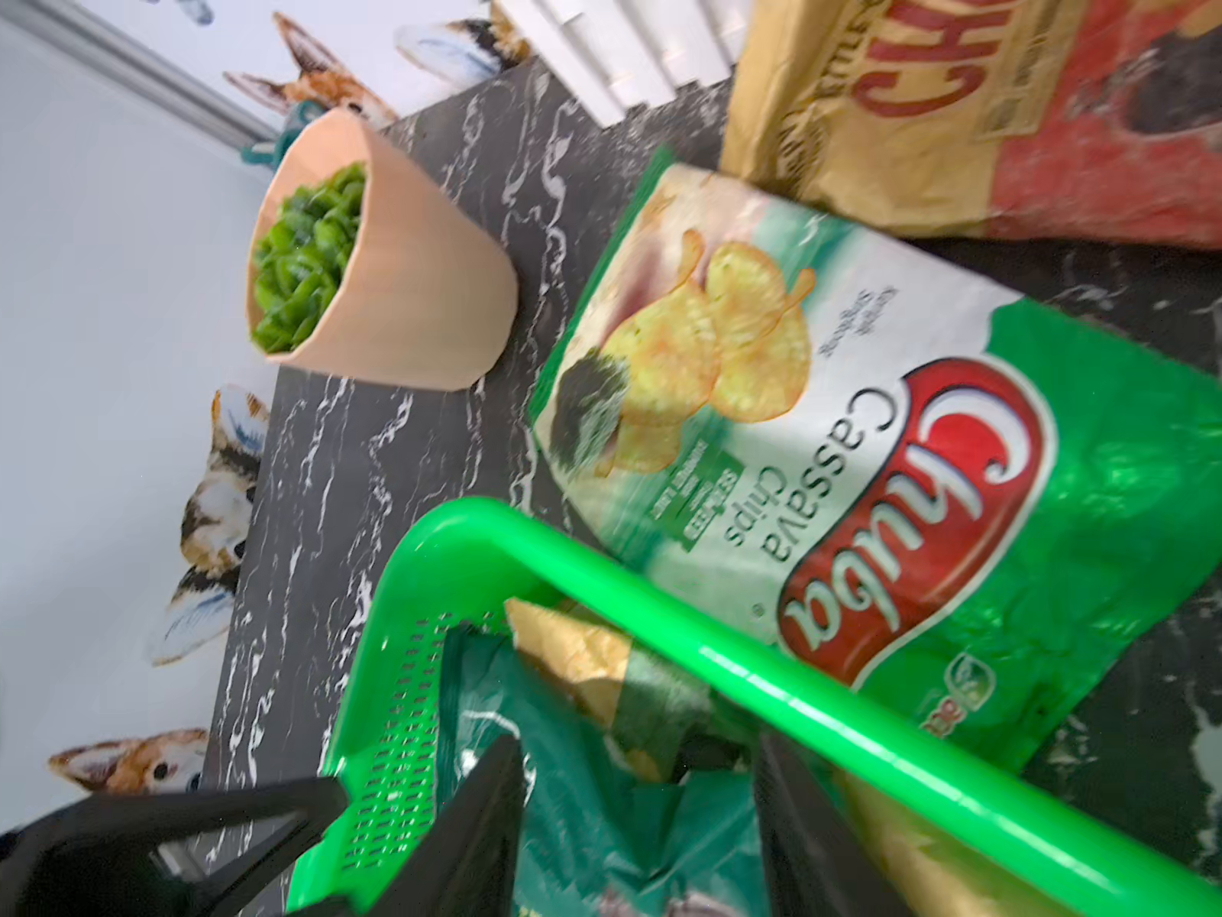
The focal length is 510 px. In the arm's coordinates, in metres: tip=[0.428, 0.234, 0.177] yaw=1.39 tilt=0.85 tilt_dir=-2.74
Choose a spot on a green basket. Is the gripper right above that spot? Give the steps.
Green basket: at (475, 555)
Where the gripper would land: (753, 700)
Offset right in the picture ≈ -0.141 m
Offset up in the picture ≈ 0.040 m
Picture right, in the arm's axes = (cos(yaw), sin(yaw)) = (cos(1.39), sin(1.39)) = (0.180, 0.984)
Picture up, in the arm's axes = (-sin(yaw), cos(yaw)) = (-0.984, 0.180)
Move = offset right × picture right + offset up × picture up = -0.141 × (0.180, 0.984) + 0.040 × (-0.984, 0.180) = (-0.065, -0.132) m
Target = tip + move = (0.428, 0.234) + (-0.065, -0.132) = (0.363, 0.102) m
Length of the move = √((-0.065)² + (-0.132)²) = 0.147 m
Lined up (within 0.02 m)? 0.147 ≥ 0.02, so no
